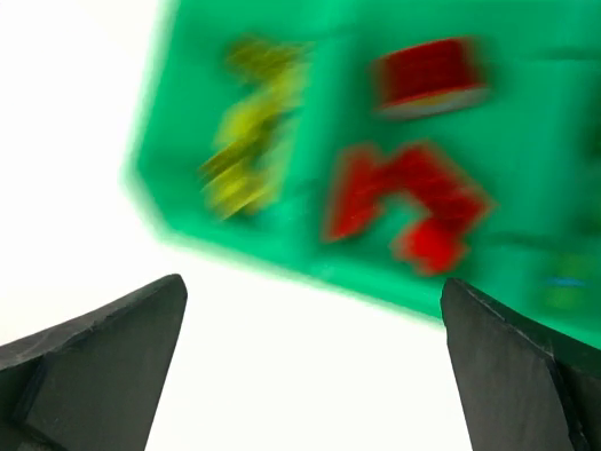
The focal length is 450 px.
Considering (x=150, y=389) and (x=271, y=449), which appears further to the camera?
(x=271, y=449)

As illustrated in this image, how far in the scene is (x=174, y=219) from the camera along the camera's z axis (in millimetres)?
322

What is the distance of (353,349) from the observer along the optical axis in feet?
1.014

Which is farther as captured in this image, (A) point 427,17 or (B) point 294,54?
(B) point 294,54

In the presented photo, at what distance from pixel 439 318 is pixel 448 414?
7.4 cm

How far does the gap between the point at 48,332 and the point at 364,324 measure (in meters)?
0.234

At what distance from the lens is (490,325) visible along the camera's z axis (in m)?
0.102

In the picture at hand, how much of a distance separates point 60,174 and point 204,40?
22.2 cm

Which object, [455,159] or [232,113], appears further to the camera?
[232,113]

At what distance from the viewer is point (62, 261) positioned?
1.399ft

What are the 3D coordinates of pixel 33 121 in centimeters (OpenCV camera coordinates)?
(-26.2, -10.2, 45.6)

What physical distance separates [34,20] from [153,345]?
0.472m

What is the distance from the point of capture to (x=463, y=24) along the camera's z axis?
0.247m

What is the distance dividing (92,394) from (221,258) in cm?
26.2

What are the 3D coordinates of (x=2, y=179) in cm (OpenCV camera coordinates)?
(-29.9, -4.7, 46.8)

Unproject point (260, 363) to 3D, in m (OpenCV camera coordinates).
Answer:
(-0.030, 0.103, 0.337)

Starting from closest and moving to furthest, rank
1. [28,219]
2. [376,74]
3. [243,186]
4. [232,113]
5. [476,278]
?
1. [476,278]
2. [376,74]
3. [243,186]
4. [232,113]
5. [28,219]

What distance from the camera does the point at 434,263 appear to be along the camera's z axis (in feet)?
0.834

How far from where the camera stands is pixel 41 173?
0.446m

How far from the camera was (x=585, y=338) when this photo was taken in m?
0.215

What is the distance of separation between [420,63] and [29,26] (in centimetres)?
41.5

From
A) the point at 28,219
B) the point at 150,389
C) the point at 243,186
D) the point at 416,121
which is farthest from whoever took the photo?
the point at 28,219

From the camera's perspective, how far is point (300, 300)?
327 millimetres
